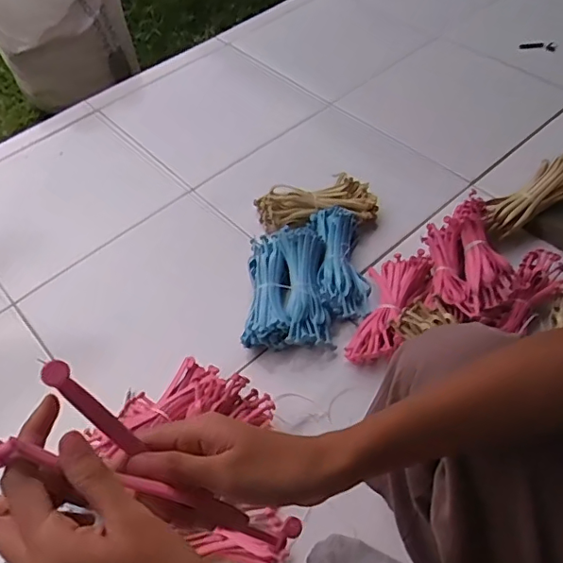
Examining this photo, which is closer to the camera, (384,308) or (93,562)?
(93,562)

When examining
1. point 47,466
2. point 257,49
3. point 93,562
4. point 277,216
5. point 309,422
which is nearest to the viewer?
point 93,562

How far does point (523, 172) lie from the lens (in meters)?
1.32

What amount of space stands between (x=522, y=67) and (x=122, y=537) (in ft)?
4.37

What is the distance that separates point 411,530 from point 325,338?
1.153ft

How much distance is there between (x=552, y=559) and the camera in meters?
0.38

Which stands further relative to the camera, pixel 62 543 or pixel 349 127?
pixel 349 127

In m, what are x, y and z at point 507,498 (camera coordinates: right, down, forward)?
(0.162, 0.156, 0.375)

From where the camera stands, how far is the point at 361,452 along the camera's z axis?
12.12 inches

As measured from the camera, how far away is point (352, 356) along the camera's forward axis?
2.598 feet

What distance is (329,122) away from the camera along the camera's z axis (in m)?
1.13

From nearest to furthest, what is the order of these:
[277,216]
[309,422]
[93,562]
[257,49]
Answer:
[93,562]
[309,422]
[277,216]
[257,49]

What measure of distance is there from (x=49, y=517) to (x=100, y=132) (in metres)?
1.12

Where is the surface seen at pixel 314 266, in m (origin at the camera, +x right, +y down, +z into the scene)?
(0.053, -0.024, 0.861)

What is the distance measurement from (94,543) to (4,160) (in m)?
1.12

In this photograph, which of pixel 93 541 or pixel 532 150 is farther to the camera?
pixel 532 150

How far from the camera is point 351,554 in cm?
63.1

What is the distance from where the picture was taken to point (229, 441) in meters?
0.29

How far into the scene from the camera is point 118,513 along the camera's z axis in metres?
0.24

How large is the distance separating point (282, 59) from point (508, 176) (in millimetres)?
734

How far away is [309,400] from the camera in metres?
0.77

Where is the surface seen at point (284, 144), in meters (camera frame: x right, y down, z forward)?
(0.008, -0.306, 1.194)
